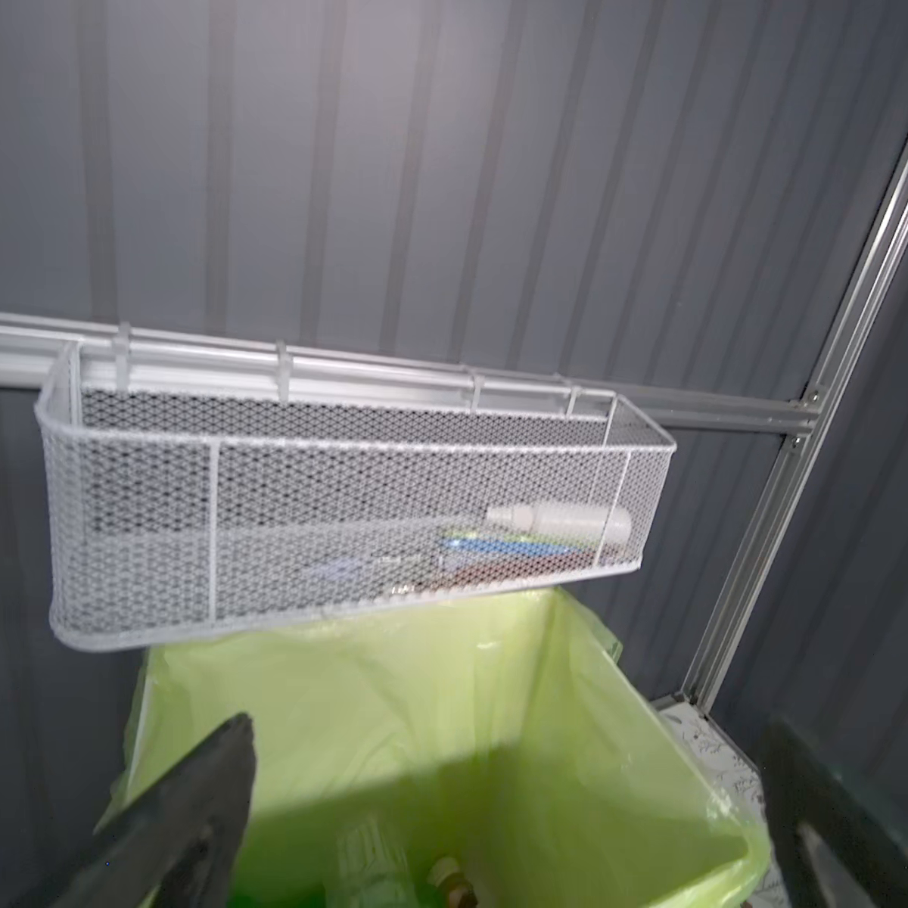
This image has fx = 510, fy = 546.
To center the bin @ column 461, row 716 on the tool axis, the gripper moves 34 millimeters left and 295 millimeters down.
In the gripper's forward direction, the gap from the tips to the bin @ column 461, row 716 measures 235 millimeters.
